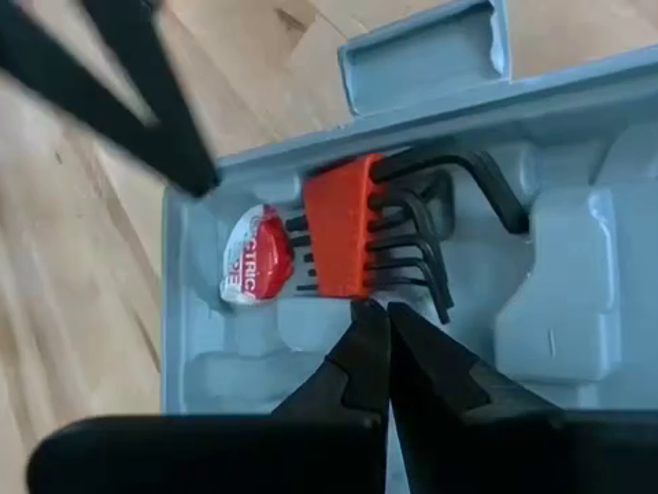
Next, the distance between the surface at (458, 132) and the red holder at pixel (351, 228). approximately 0.034 m
Tell me the distance from the viewpoint to the red holder at pixel (351, 228). approximately 0.112 m
Does the surface at (468, 157) appear closer to the camera than the surface at (51, 397) in this picture? Reply YES or NO. YES
Please tell me the depth of the surface at (458, 132) as seen from the camera. approximately 0.099 m
Quick check: how far is the surface at (468, 157) from the surface at (369, 400)? approximately 0.062 m
How far back from the lens is the surface at (369, 400)? approximately 0.061 m
Is the surface at (189, 250) less than 0.1 m out from the lens? Reply YES or NO. NO
camera to the surface at (555, 254) distance pls approximately 0.090 m
